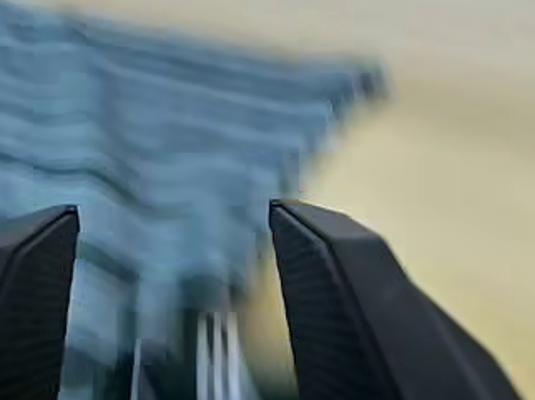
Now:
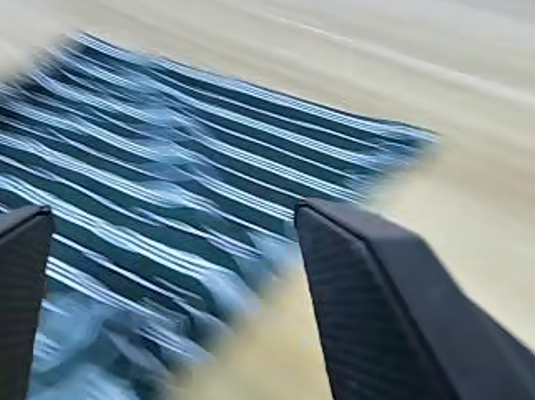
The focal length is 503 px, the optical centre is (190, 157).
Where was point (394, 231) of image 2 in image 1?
on the gripper
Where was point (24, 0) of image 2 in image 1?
out of view
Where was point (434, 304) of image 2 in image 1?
on the gripper
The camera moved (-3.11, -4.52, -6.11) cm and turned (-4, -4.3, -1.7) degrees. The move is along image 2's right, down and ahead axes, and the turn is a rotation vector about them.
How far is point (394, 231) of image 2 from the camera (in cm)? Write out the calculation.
Match in image 1: it moves with the camera, so can't triangulate
Depth ≈ 7.4 cm
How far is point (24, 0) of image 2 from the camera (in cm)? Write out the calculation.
Match in image 1: out of view, so can't triangulate
Depth ≈ 48.4 cm
